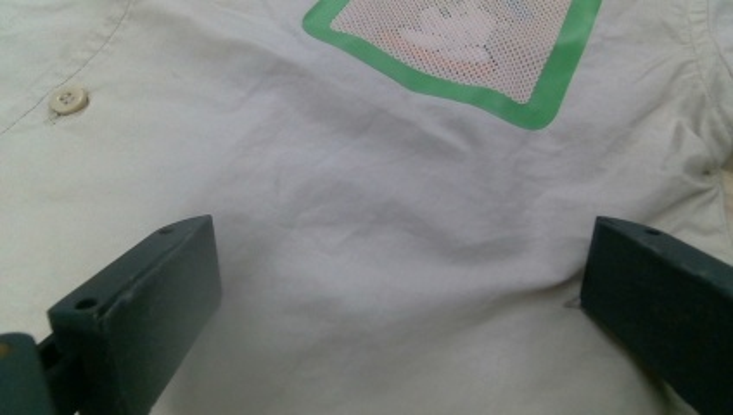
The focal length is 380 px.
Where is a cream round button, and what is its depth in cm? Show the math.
Location: (68, 102)
Edge pixels: (50, 101), (87, 101)
Apparent size = 87 − 50 = 37 px
Physical size ≈ 1.1 cm
Distance = focal length × physical size ÷ apparent size = 380 × 1.1 ÷ 37 = 11.3 cm
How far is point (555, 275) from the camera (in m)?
0.090
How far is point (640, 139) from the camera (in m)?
0.113
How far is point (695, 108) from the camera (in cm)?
11.7
